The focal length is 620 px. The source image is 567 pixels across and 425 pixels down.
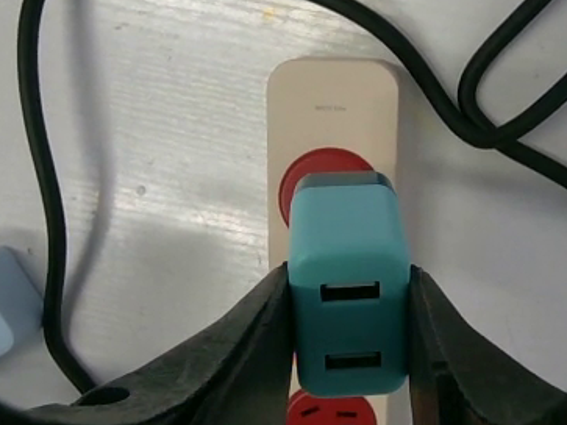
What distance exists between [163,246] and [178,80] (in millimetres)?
71

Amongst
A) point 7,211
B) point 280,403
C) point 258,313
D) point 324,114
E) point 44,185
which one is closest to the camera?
point 280,403

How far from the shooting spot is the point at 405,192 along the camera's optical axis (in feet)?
0.781

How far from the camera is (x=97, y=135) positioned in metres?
0.268

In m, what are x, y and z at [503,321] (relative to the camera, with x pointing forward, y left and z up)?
(0.239, -0.089, -0.044)

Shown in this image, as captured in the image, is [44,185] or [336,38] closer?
[336,38]

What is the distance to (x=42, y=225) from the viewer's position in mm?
287

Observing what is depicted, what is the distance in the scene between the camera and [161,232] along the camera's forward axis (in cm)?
27.1

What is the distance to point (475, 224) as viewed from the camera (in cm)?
23.3

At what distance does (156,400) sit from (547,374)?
0.212 metres

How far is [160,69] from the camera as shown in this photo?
0.253 meters

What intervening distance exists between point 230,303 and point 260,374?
18.6cm

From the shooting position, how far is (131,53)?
0.836 feet

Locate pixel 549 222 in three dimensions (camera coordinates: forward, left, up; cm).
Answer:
(22.5, -10.2, -0.4)

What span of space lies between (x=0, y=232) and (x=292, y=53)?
157 millimetres

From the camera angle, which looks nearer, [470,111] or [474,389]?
[474,389]

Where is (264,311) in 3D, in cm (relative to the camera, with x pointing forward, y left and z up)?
(11.4, 0.3, -1.8)

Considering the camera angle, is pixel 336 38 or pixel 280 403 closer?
pixel 280 403

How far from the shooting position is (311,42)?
23.4cm

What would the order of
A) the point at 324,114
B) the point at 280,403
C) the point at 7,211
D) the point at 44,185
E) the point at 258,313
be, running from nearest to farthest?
the point at 280,403, the point at 258,313, the point at 324,114, the point at 44,185, the point at 7,211

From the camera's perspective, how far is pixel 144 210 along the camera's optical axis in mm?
271

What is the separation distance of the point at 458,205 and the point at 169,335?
0.460ft

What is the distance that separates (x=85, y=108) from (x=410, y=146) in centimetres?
13.5
